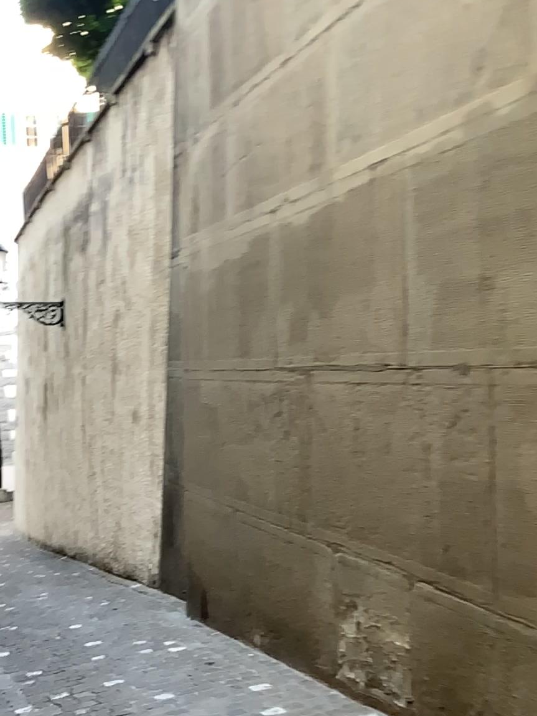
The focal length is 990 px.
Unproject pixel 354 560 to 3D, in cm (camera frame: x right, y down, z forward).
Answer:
(42, 97, 471)

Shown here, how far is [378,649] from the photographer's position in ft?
14.7

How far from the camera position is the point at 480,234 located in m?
3.59

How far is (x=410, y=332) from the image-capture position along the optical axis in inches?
162

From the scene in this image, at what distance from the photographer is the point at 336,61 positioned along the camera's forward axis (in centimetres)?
479

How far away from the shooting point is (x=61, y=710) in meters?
4.81

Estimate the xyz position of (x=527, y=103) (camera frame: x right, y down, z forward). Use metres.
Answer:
(0.86, -0.85, 3.32)

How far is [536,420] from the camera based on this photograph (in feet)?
10.8

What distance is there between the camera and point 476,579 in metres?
3.69

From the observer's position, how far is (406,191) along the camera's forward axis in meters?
4.12

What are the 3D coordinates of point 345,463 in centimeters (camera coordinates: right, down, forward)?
(37, 51, 477)

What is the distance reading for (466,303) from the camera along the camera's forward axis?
3.70 metres
